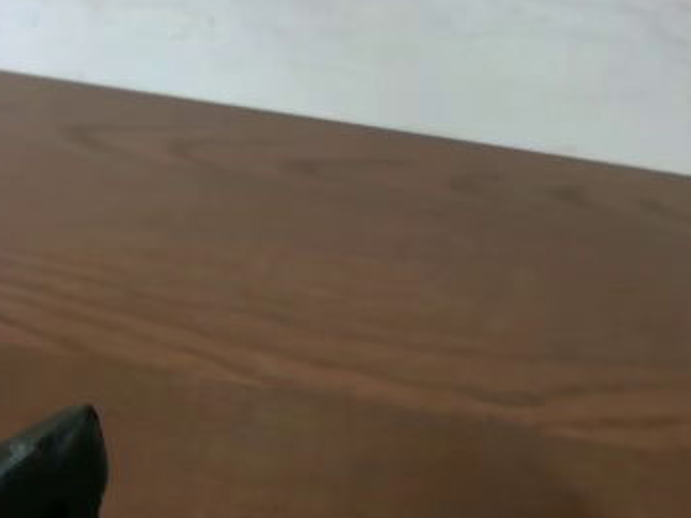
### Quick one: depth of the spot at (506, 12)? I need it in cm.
52.3 centimeters.

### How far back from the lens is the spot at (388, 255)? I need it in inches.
17.1 inches.

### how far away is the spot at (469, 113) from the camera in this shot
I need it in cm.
57.8 centimeters.

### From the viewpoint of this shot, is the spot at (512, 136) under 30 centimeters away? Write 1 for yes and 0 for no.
0

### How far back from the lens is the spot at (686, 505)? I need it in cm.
28.4 centimeters.

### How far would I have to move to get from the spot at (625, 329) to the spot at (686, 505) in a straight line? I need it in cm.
12.2 centimeters.

